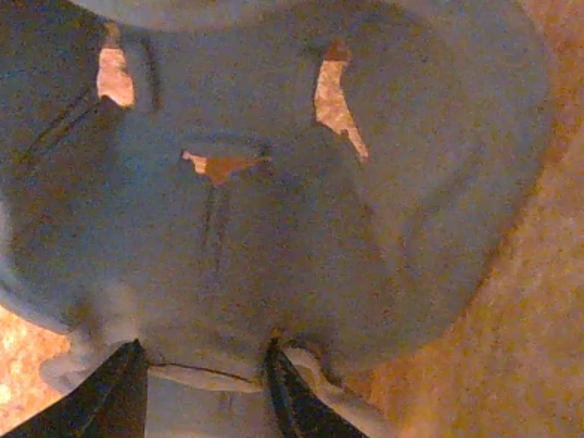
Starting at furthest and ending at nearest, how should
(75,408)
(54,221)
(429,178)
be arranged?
(54,221)
(429,178)
(75,408)

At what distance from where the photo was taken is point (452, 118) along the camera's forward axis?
0.102 m

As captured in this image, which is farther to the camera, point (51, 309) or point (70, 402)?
point (51, 309)

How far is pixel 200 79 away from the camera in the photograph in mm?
128

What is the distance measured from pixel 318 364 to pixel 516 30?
0.079 m

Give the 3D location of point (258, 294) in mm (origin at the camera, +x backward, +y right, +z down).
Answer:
(-136, -8, 18)

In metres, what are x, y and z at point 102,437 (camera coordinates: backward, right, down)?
(-0.079, -0.027, 0.031)

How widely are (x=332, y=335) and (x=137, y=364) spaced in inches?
1.76

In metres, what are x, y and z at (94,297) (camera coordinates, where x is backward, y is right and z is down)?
(-0.136, -0.048, 0.019)

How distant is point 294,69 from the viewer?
12.6 centimetres

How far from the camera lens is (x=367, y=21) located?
11.1 cm

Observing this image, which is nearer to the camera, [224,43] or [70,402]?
[70,402]

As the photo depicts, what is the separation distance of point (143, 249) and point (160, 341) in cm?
2.2

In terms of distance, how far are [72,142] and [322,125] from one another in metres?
0.057

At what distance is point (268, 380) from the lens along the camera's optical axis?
106 millimetres

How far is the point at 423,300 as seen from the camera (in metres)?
0.126

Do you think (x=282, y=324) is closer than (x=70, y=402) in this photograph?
No

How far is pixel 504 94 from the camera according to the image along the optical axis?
0.310ft

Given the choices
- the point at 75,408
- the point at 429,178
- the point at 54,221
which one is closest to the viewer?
the point at 75,408

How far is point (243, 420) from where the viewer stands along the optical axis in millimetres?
142

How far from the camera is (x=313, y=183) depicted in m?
0.135

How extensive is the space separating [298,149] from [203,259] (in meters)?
0.034

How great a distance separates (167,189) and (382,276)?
0.054 m
